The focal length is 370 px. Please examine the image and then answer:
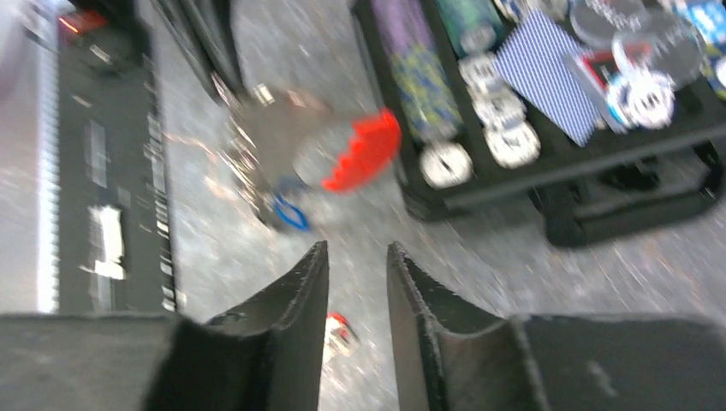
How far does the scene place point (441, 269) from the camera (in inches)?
12.06

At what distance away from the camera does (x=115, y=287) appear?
1.116 feet

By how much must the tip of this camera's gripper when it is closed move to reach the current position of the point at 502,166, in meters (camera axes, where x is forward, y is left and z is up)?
(0.125, -0.106, 0.047)

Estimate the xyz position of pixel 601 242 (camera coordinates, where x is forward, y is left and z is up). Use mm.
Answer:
(283, -185, -28)

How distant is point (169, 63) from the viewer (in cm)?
39.5

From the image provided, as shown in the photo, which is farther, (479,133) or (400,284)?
(479,133)

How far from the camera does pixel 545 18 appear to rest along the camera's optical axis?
0.888 ft

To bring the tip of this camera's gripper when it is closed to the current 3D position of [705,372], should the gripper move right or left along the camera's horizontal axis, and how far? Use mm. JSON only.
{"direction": "right", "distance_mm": 31}

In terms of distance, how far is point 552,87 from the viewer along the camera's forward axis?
265 mm

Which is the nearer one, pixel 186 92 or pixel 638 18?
pixel 638 18

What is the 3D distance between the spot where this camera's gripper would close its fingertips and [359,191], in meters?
0.184

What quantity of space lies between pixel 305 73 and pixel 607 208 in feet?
0.961

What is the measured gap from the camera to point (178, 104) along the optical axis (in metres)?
0.381

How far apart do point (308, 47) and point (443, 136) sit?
0.184 meters

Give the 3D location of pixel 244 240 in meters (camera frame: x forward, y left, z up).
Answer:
(0.336, 0.106, -0.030)

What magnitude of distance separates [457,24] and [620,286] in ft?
0.784

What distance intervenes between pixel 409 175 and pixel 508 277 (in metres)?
0.119

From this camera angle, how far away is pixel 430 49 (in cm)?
28.0

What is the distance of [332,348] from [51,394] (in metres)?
0.291

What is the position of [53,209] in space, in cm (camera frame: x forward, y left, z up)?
(36.7, 30.8, -0.3)

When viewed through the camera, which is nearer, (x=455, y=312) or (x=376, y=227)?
(x=455, y=312)

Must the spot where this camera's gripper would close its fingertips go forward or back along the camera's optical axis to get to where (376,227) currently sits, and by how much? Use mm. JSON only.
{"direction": "forward", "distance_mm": 172}

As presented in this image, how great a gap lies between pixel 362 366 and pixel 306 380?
9.10 inches

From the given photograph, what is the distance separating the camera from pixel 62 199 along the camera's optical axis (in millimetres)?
368

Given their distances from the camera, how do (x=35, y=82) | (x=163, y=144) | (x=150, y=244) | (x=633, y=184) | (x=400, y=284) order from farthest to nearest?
(x=35, y=82)
(x=163, y=144)
(x=150, y=244)
(x=633, y=184)
(x=400, y=284)

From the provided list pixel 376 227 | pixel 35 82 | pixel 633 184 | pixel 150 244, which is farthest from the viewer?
pixel 35 82

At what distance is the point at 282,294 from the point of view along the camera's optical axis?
0.092 meters
